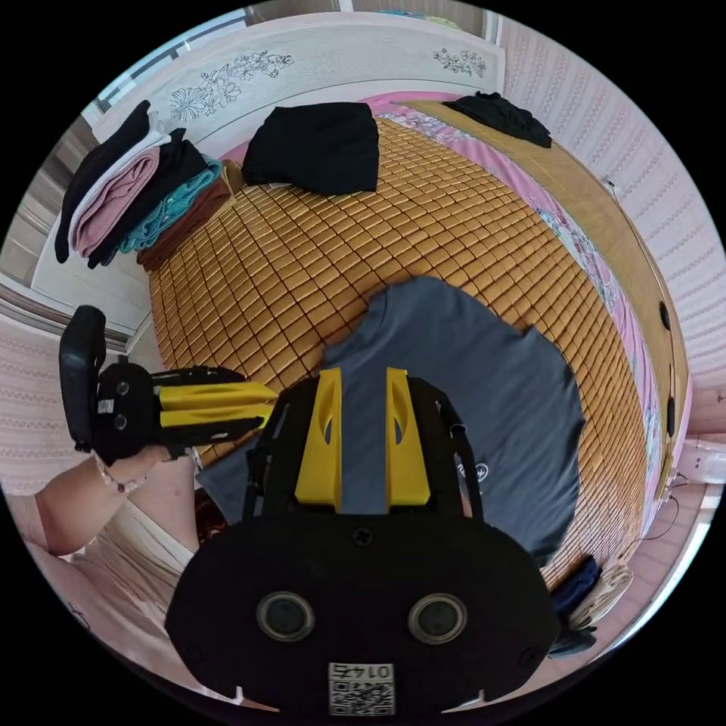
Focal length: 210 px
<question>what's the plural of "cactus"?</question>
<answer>cacti or cactuses</answer>
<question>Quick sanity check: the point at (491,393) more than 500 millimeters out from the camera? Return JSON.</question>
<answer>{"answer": false}</answer>
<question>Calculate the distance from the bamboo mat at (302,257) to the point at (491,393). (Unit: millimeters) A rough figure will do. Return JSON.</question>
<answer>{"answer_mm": 355}</answer>
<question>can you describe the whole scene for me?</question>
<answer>a person is holding a black gripper with yellow fingers at the left, and another gripper like it fills the bottom of the view. a dark gray shirt is spread on a tan tiled mat covering a bed, with a stack of folded clothes and a black garment near the white floral headboard. the walls are pale pink and more clothing lies around the edges.</answer>
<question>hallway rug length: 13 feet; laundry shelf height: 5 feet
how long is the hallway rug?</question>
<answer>13 feet</answer>
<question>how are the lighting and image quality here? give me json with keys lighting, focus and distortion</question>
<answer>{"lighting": "bright indoor light", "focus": "mostly clear", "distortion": "strong circular fisheye"}</answer>
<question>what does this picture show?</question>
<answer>a fisheye view of a dark gray shirt laid out on a woven mat on a bed, with black and yellow grippers in front and clothes piled around it.</answer>
